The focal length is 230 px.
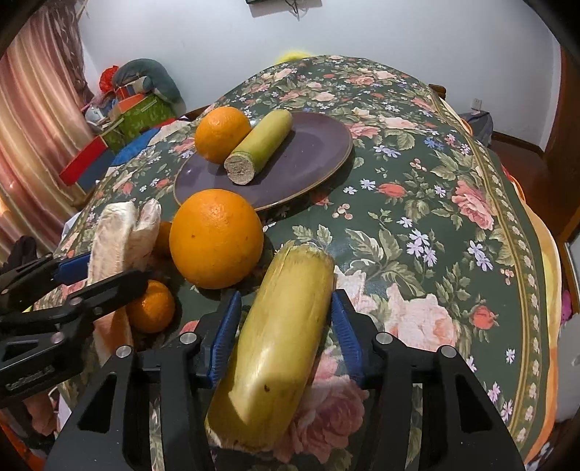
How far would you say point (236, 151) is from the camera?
0.197 metres

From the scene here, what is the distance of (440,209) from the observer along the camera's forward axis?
16.1 cm

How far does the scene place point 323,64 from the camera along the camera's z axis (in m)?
0.463

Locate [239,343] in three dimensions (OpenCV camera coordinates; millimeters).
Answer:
(-22, 48, 90)

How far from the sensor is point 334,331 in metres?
0.110

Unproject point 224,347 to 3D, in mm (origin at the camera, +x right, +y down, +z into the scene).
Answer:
(-25, 44, 78)

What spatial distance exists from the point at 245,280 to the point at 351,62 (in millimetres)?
609

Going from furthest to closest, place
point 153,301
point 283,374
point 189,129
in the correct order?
point 189,129 → point 153,301 → point 283,374

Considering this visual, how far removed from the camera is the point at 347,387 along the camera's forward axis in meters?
0.089

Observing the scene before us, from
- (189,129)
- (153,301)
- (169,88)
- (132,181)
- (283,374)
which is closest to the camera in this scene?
(283,374)

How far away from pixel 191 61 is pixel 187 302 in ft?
5.521

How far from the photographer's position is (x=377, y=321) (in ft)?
0.354

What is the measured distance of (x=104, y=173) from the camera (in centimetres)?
80.4

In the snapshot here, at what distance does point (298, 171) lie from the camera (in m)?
0.205

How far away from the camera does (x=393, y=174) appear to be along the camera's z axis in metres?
0.185

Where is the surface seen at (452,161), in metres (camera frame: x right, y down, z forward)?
(0.183, -0.084, 0.196)

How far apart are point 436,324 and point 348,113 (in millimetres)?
290

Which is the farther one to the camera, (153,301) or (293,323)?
(153,301)

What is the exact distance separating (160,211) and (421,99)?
0.477 m

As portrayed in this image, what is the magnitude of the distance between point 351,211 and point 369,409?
0.129 meters

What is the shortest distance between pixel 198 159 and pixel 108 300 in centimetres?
21.4

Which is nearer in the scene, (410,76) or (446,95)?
(410,76)

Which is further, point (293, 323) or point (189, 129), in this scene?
point (189, 129)
